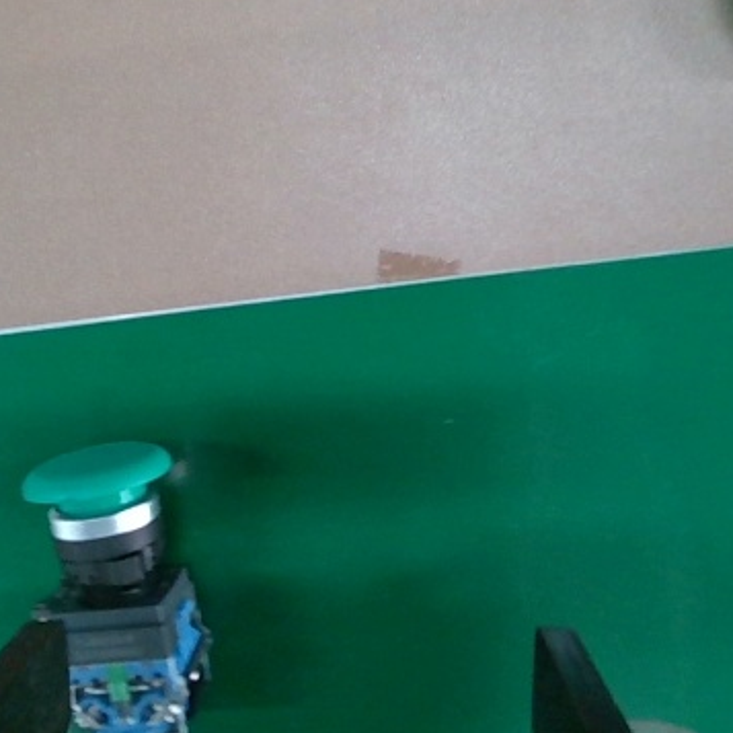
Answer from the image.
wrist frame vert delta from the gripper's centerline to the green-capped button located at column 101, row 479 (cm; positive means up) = 2
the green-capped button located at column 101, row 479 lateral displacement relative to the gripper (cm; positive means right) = -6
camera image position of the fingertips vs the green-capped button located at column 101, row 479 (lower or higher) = lower
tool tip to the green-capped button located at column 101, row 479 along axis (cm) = 5
